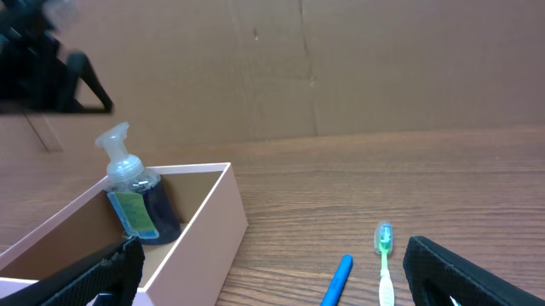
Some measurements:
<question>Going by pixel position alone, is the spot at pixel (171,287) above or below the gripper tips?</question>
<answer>below</answer>
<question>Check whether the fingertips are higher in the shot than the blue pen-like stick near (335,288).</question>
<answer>yes</answer>
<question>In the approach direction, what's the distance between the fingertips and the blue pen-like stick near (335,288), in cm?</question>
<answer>11.8</answer>
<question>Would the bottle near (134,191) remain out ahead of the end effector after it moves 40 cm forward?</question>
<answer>no</answer>
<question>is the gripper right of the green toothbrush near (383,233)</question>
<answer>no</answer>
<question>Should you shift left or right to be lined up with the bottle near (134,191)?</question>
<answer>left</answer>
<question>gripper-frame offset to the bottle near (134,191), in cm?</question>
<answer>left: 17.4, then down: 12.1, then forward: 22.5</answer>
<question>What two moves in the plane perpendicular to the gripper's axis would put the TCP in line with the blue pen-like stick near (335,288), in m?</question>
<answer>right: 0.064, then down: 0.163</answer>
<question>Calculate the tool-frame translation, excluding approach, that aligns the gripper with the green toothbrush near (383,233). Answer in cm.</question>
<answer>right: 12.8, then down: 14.3</answer>
